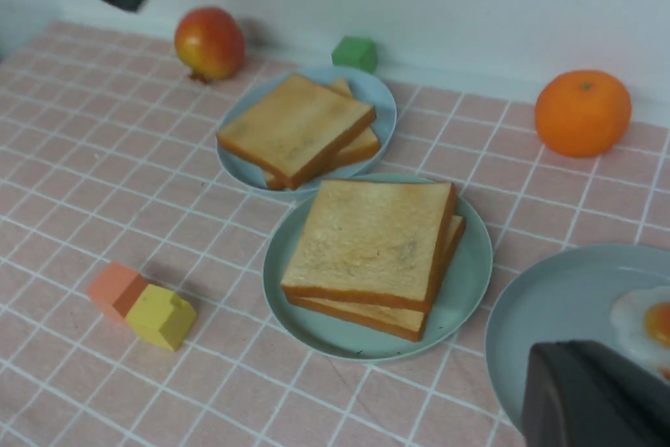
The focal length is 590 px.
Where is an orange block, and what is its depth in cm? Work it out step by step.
Position in the image: (116, 289)
Opposite edges: (101, 312), (128, 269)
Size in the image = sqrt((128 - 101)**2 + (312 - 269)**2) = 51 px
True size ~ 4.4 cm
Depth = focal length * true size / size in the image = 590 * 4.4 / 51 = 50.9 cm
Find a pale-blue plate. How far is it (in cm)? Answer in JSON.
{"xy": [369, 89], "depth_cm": 60.7}
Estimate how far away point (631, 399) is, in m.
0.09
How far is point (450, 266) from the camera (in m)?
0.47
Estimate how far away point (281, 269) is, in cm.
49.8
